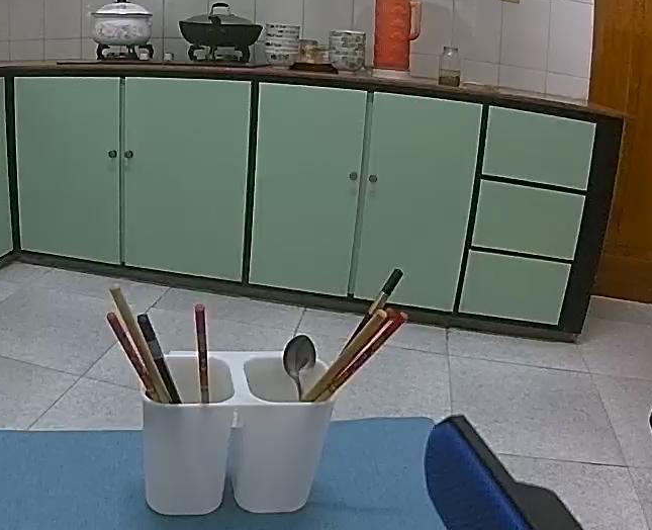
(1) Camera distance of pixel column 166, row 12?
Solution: The camera is 237.4 centimetres from pixel column 166, row 12.
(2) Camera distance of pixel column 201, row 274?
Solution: The camera is 215.7 centimetres from pixel column 201, row 274.
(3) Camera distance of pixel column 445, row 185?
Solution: The camera is 193.5 centimetres from pixel column 445, row 185.
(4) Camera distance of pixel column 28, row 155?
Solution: The camera is 208.4 centimetres from pixel column 28, row 155.
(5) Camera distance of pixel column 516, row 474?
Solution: The camera is 138.0 centimetres from pixel column 516, row 474.
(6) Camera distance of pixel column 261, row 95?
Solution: The camera is 191.3 centimetres from pixel column 261, row 95.
